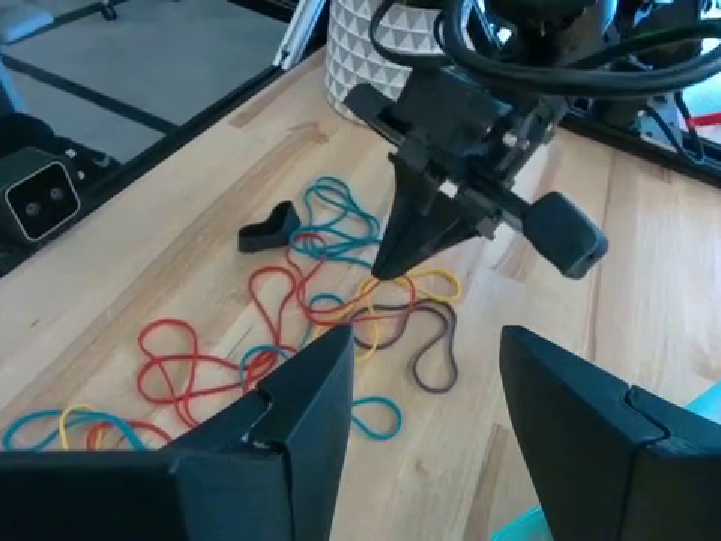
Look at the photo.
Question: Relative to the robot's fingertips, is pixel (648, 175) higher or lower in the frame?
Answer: higher

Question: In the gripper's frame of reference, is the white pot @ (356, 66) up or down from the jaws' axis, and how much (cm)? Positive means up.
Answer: 7.0

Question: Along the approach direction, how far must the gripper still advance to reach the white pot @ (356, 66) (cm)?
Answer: 39.8

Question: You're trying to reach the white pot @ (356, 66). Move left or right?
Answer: left

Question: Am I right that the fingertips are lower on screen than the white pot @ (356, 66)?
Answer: yes

